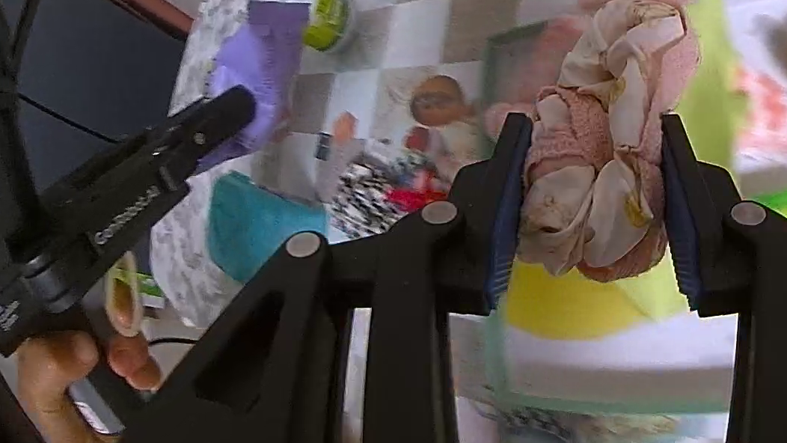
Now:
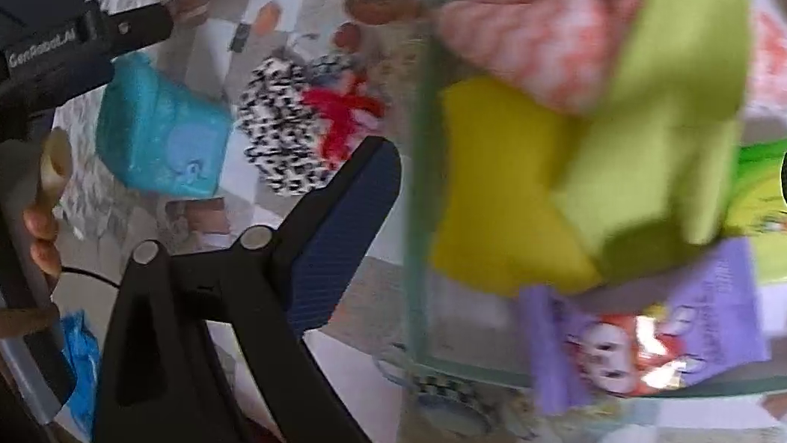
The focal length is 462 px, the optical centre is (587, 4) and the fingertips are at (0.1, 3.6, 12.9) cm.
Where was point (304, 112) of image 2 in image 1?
[389, 208]
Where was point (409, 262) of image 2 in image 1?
[490, 320]
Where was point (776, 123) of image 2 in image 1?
[784, 171]
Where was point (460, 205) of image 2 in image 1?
[525, 270]
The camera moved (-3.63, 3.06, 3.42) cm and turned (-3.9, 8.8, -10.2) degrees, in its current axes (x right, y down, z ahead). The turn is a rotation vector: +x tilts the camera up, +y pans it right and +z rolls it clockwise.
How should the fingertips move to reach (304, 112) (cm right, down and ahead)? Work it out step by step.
In image 1: (389, 208)
Lens distortion: too large to triangulate
Depth by eye ≈ 22.0 cm
Right of the camera ≈ -16.0 cm
Down from the camera ≈ 6.1 cm
Offset = (right, down, depth) - fingertips = (-16.0, 6.1, 22.0) - (0.1, 3.6, 12.9) = (-16.1, 2.5, 9.1) cm
Would closing now pinch that exact spot? no
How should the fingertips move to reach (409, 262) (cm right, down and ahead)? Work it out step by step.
In image 1: (490, 320)
Lens distortion: too large to triangulate
Depth by eye ≈ 18.7 cm
Right of the camera ≈ -8.6 cm
Down from the camera ≈ 12.5 cm
Offset = (right, down, depth) - fingertips = (-8.6, 12.5, 18.7) - (0.1, 3.6, 12.9) = (-8.7, 8.9, 5.8) cm
Would closing now pinch that exact spot? no
